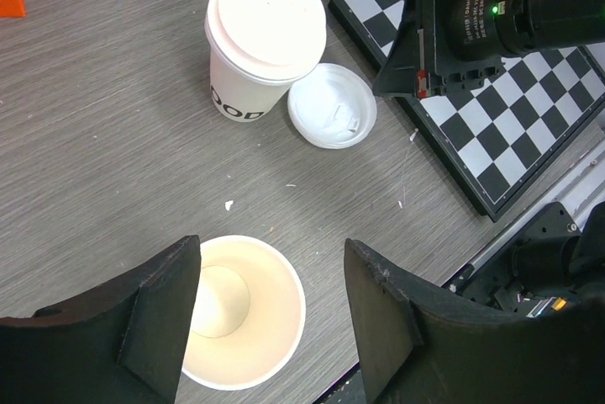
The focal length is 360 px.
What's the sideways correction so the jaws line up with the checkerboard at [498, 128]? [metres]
right 0.265 m
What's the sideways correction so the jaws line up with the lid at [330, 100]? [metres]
right 0.059 m
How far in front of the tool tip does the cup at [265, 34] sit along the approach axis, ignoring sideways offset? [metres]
0.167 m
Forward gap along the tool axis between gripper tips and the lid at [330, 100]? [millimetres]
245 mm
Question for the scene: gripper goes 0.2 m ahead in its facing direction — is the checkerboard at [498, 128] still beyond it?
yep
